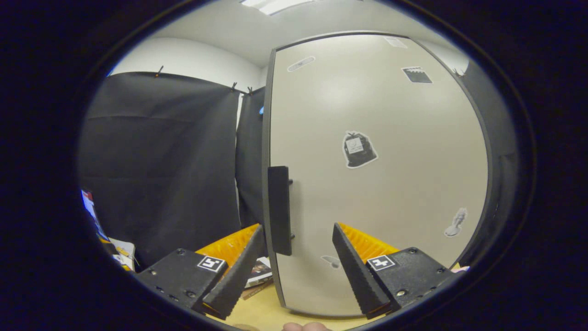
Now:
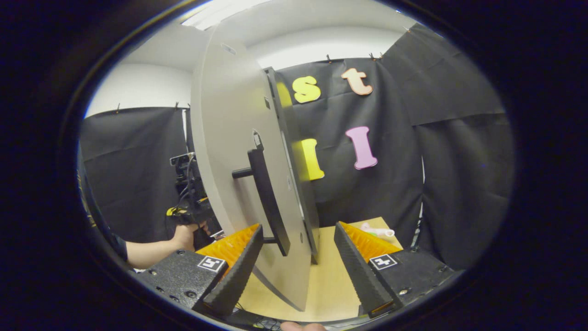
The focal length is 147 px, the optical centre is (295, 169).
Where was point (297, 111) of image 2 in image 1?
hidden
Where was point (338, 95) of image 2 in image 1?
hidden
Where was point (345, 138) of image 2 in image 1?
hidden
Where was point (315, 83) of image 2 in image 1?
hidden
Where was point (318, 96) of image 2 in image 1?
hidden
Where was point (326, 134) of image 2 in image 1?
hidden
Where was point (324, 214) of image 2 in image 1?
hidden
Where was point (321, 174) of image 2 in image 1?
hidden
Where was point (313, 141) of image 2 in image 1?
hidden
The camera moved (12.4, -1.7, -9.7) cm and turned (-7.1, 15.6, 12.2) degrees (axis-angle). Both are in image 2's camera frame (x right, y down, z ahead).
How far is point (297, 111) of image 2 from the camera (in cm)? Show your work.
In image 1: hidden, so can't triangulate
Depth ~ 98.7 cm
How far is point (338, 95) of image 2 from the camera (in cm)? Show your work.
In image 1: hidden, so can't triangulate
Depth ~ 90.4 cm
